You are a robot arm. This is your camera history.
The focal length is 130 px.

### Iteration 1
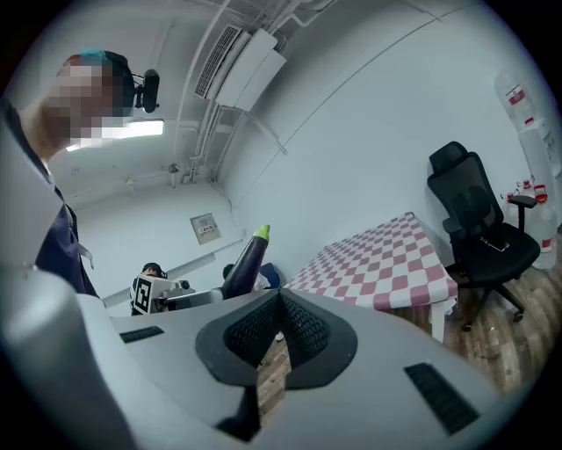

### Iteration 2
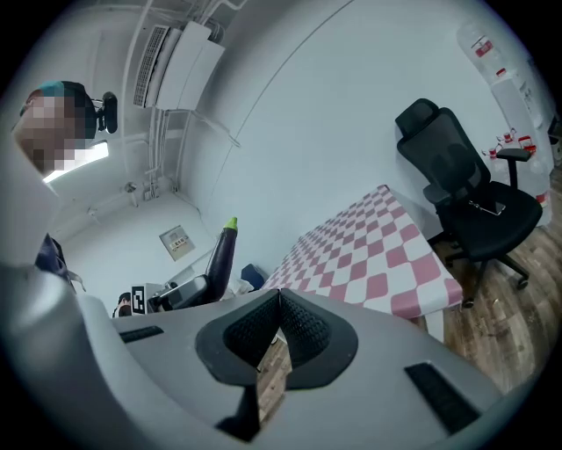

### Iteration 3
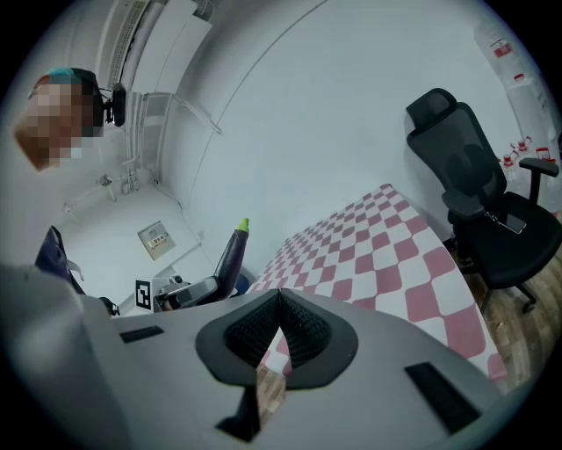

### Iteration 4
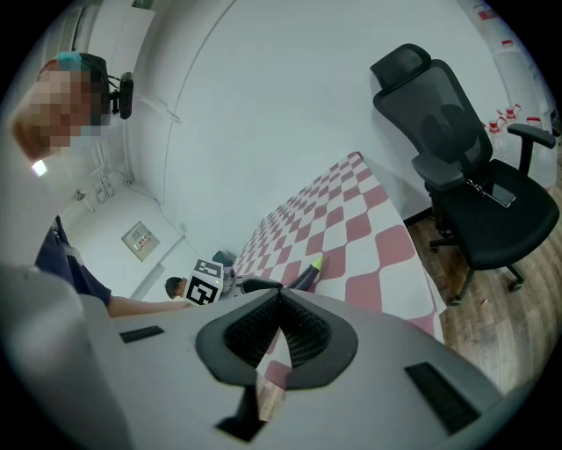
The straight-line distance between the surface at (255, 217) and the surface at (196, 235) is 4.7 ft.
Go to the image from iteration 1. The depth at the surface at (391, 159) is 3.0 ft.
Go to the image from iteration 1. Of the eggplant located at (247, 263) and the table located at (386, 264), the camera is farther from the table.
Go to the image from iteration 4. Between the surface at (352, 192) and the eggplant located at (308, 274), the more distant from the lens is the surface at (352, 192).
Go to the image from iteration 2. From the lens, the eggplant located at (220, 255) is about 0.7 ft away.
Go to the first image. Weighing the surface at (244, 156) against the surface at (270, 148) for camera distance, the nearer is the surface at (270, 148).
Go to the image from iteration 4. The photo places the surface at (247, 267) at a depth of 2.3 ft.
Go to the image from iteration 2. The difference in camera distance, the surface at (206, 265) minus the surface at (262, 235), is 1.2 ft.
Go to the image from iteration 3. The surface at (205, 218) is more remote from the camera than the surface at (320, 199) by 2.9 ft.
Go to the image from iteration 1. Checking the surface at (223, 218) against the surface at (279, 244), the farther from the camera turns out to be the surface at (223, 218).
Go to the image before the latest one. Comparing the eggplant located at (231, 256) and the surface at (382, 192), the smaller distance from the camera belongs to the eggplant located at (231, 256).
